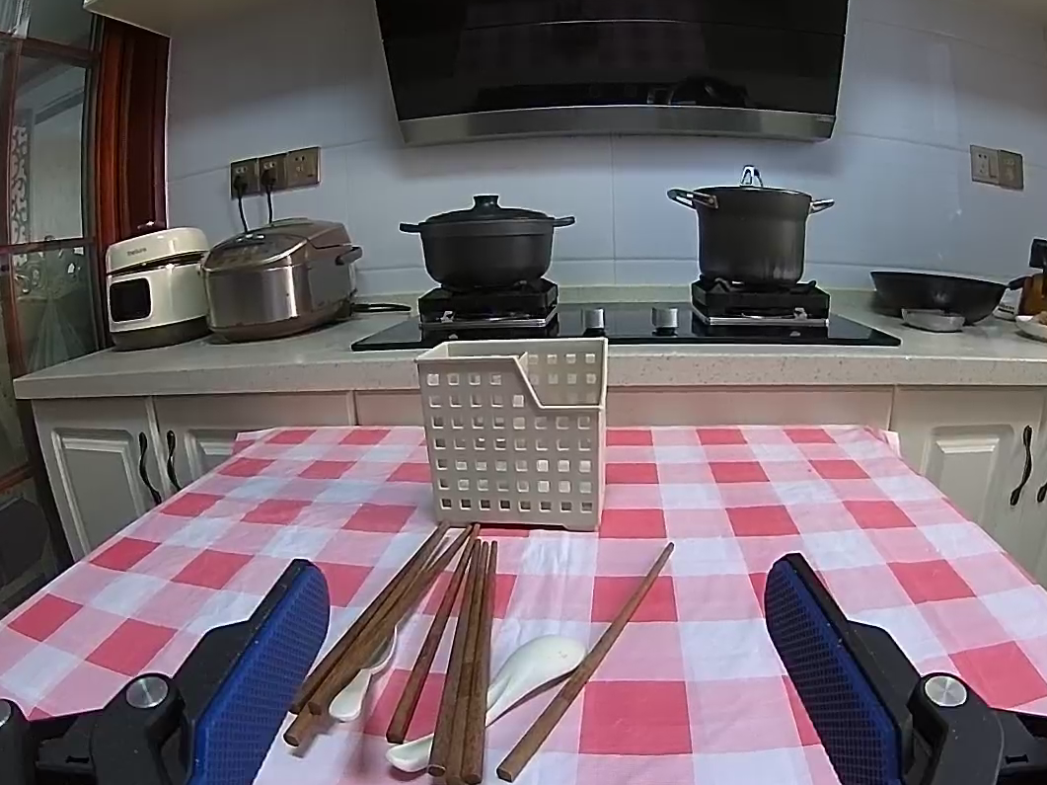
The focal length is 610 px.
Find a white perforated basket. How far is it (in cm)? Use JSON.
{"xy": [514, 414], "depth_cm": 47.3}
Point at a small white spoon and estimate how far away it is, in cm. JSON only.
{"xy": [344, 708], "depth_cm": 28.6}
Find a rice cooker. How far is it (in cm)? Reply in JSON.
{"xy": [152, 271], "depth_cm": 100.8}
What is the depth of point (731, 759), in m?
0.25
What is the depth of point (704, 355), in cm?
72.2
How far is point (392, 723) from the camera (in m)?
0.28
